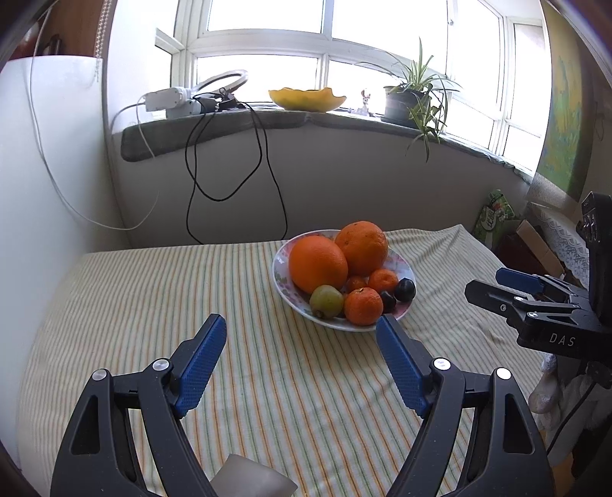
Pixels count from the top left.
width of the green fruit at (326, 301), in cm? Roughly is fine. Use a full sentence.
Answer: The width across the green fruit at (326, 301) works out to 3 centimetres.
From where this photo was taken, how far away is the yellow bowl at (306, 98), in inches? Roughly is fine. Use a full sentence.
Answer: From the viewpoint of this photo, the yellow bowl at (306, 98) is 17 inches away.
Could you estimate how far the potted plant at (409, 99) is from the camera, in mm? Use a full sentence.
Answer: The potted plant at (409, 99) sits 434 millimetres from the camera.
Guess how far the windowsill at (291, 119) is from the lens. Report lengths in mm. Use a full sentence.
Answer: In camera coordinates, the windowsill at (291, 119) has a depth of 438 millimetres.
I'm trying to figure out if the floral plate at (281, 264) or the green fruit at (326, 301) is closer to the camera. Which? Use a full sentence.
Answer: Checking the floral plate at (281, 264) against the green fruit at (326, 301), the one with less depth is the green fruit.
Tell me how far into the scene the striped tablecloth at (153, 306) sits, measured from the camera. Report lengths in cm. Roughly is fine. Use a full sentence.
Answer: From the viewpoint of this photo, the striped tablecloth at (153, 306) is 25 centimetres away.
